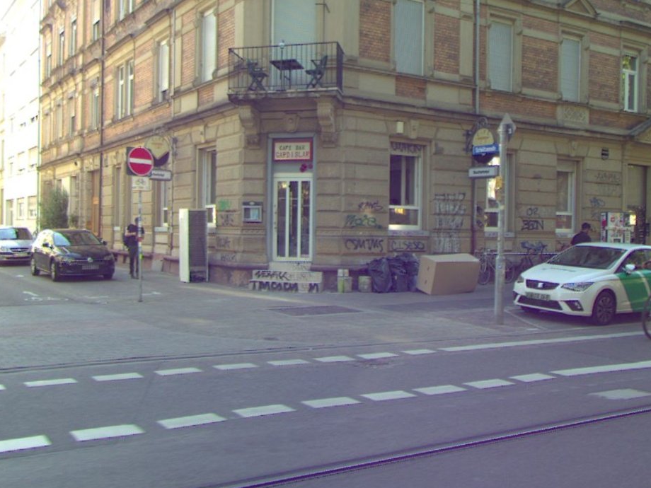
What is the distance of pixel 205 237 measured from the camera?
19624 mm

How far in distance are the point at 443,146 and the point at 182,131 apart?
7.66 meters

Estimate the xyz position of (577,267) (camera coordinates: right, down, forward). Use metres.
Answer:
(4.64, 0.42, 13.44)

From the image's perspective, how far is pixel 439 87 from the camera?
1939 centimetres

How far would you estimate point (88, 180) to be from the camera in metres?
30.2

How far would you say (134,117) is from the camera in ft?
80.7

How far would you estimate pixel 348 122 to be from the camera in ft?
57.6

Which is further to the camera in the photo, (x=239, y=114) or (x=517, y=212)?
(x=517, y=212)

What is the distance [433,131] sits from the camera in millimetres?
19266

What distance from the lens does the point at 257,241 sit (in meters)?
17.9

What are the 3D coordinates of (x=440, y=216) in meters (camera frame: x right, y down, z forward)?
(3.12, -0.74, 19.54)

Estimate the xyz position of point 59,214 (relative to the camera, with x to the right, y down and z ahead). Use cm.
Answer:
(-1274, -136, 3231)

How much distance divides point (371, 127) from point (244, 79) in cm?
347

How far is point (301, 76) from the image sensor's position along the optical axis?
17726 mm

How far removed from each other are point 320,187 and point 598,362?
9.94 metres

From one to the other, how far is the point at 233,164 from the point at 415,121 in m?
5.02

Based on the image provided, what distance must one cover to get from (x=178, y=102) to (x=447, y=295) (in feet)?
33.7

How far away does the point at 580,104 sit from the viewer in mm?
23042

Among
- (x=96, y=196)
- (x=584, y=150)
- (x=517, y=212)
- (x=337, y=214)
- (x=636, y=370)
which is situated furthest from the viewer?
(x=96, y=196)

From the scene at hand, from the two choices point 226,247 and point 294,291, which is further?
point 226,247

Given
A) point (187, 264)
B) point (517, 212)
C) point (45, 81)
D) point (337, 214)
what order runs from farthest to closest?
point (45, 81) > point (517, 212) > point (187, 264) > point (337, 214)

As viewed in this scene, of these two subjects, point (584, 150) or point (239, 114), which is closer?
point (239, 114)

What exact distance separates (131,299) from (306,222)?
17.8 ft
